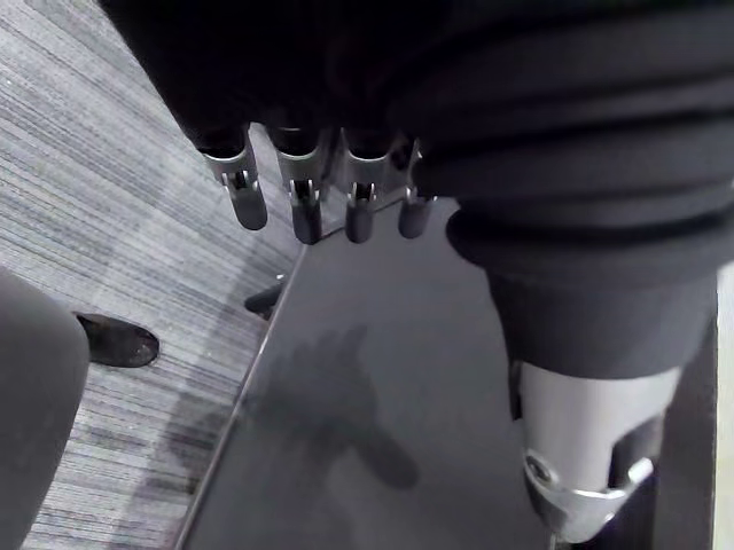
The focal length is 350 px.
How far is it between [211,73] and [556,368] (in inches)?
3.54

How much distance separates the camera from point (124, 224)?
554mm

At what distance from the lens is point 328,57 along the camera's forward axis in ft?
0.20

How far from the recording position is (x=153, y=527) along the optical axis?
547 millimetres

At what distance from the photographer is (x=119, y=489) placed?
0.53 meters

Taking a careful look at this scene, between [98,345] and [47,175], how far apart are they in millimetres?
258

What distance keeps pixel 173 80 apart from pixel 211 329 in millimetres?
624

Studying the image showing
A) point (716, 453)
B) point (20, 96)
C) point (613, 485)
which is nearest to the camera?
point (613, 485)

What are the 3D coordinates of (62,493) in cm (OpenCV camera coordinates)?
(-44.4, 29.4, 48.5)

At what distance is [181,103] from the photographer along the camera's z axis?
0.261 feet

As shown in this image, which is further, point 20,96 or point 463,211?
point 20,96

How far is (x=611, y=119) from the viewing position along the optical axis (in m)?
0.04

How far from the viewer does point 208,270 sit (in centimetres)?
63.0

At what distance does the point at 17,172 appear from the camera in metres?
0.48

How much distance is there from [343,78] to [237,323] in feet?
2.16

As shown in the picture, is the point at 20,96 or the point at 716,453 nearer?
the point at 716,453

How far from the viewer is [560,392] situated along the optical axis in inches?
2.64

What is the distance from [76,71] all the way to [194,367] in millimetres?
502

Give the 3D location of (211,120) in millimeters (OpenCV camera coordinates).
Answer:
(-40, -40, 84)

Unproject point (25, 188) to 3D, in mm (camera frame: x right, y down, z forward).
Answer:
(-496, -138, 487)

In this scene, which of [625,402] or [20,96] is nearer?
[625,402]

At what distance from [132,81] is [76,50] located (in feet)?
0.26

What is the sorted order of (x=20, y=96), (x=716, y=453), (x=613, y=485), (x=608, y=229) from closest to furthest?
1. (x=608, y=229)
2. (x=613, y=485)
3. (x=716, y=453)
4. (x=20, y=96)
